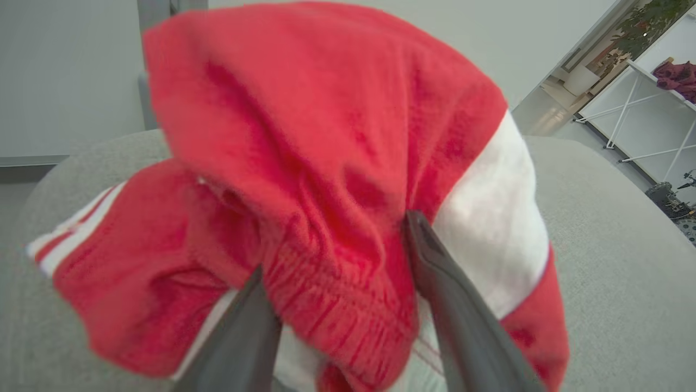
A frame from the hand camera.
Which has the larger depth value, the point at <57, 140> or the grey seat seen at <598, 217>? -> The point at <57, 140>
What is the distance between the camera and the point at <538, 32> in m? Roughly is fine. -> 0.63 meters
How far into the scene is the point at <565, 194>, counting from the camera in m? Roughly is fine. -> 0.33 meters
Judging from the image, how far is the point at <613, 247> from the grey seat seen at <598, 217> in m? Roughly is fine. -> 0.05 meters
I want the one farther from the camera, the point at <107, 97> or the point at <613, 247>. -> The point at <107, 97>
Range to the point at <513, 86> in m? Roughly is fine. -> 0.77 meters
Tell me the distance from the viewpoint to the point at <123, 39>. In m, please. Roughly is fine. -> 0.35 meters
